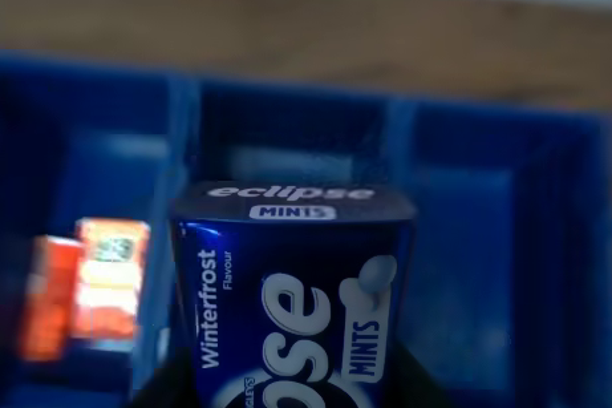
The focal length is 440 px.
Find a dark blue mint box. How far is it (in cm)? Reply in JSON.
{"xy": [292, 251], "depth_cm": 6.4}
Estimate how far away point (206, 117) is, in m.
0.238
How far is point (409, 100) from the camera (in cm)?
22.7
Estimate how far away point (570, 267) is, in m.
0.219
